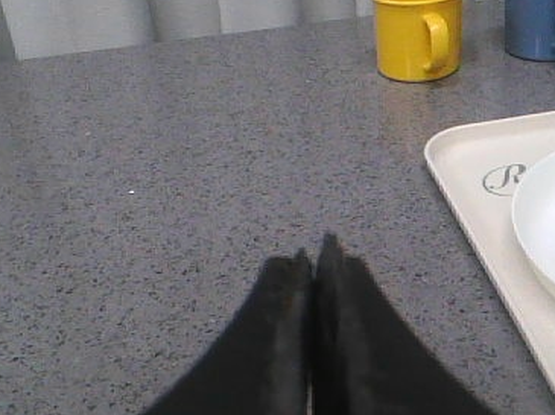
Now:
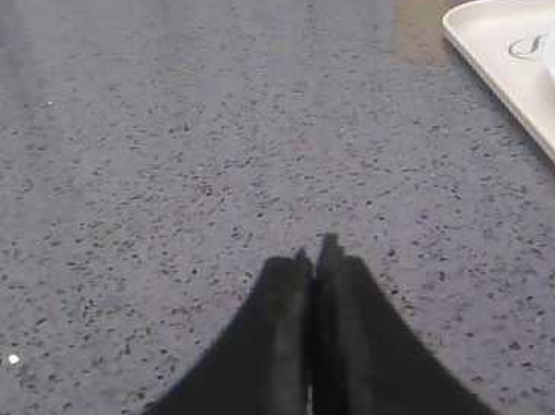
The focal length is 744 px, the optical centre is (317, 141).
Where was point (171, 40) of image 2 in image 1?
[176, 153]
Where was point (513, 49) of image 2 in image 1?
[486, 182]
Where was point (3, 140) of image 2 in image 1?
[33, 278]
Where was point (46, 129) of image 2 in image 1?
[70, 266]
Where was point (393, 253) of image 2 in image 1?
out of view
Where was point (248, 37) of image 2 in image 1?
[248, 152]
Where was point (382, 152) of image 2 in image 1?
hidden
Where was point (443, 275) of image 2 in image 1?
out of view
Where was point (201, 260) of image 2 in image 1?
out of view
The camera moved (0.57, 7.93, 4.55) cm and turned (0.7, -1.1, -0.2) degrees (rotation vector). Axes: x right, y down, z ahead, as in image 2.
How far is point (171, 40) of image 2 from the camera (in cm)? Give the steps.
In image 1: (176, 153)
Lens distortion: small
Without the rotation = (176, 153) rotated by (-0.7, 1.1, 0.2) degrees = (191, 162)
Parallax in y = 162 - 40 = 122 px
Pixels from centre = 162 - 141 = 21 px
Depth = (focal length * move down - pixels from centre * move ahead) / parallax = (744 * 7.93 - 21 * 4.55) / 122 = (5899.92 - 95.55) / 122 = 5804.37 / 122 = 47.6 cm
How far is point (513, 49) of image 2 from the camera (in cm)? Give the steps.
In image 1: (486, 182)
Lens distortion: small
Without the rotation = (486, 182) rotated by (-0.7, 1.1, 0.2) degrees = (501, 192)
Parallax in y = 192 - 49 = 143 px
Pixels from centre = 192 - 141 = 51 px
Depth = (focal length * move down - pixels from centre * move ahead) / parallax = (744 * 7.93 - 51 * 4.55) / 143 = (5899.92 - 232.05) / 143 = 5667.87 / 143 = 39.6 cm
